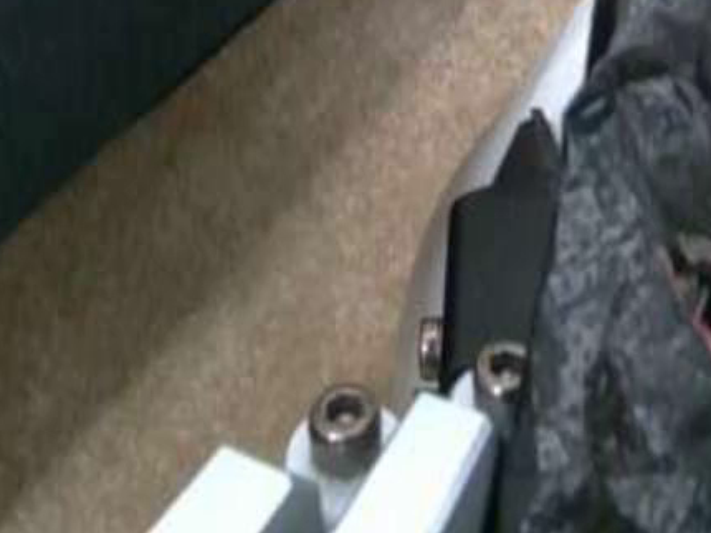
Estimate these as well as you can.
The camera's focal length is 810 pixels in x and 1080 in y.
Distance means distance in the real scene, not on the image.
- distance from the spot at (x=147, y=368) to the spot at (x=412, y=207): 162mm.
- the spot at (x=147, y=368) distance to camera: 446mm.
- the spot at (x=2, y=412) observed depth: 431mm.
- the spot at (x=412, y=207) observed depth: 494mm.
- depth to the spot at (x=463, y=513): 84mm.
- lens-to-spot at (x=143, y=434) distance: 435mm.
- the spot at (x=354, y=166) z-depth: 498mm.
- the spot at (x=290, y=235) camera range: 479mm.
